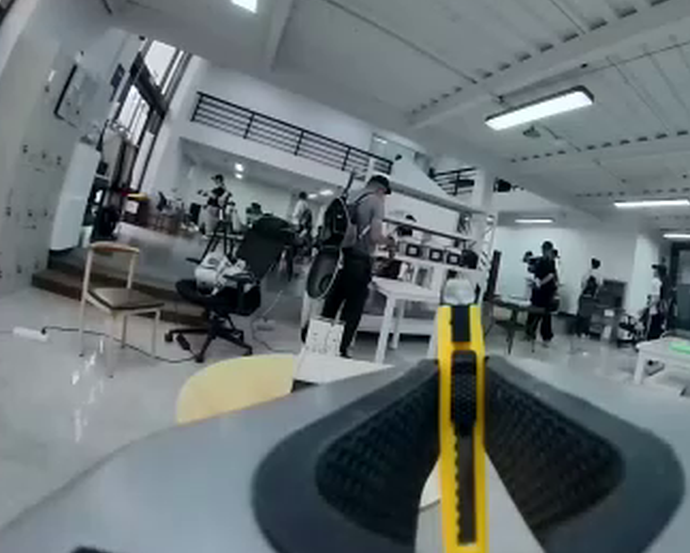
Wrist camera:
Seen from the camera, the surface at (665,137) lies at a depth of 2.16 m.
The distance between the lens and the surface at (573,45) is 1.57 m.
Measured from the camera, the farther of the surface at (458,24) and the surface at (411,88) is the surface at (411,88).
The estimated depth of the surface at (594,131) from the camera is 2.69 m.
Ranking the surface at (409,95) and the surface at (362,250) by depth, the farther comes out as the surface at (409,95).
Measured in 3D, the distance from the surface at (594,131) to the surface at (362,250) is 3.03 m.
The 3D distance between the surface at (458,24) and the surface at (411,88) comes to 1.32 m.
